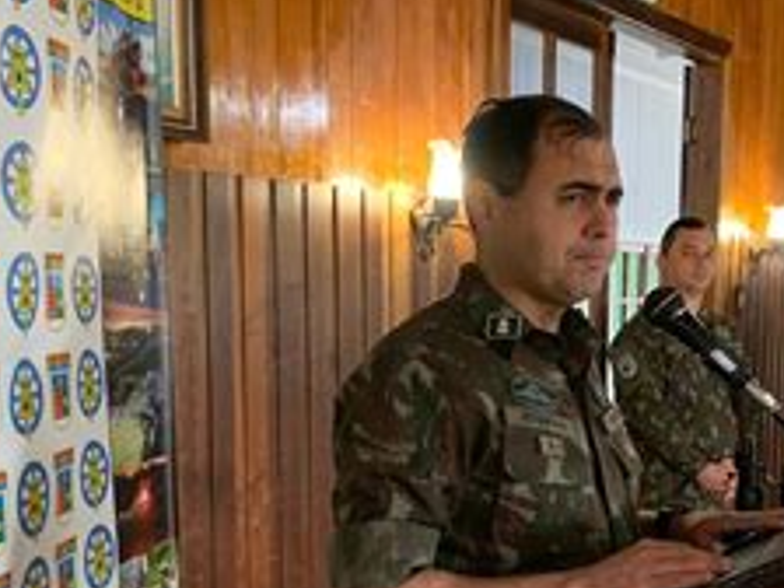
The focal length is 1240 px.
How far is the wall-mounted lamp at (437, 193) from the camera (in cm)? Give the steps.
Endpoints: (452, 141), (422, 259)
Real size ≈ 29.0 cm
Size in pixels = √((452 - 422)² + (259 - 141)²) = 122 px
Distance = focal length × real size / size in pixels = 1240 × 29.0 / 122 = 294.8 cm
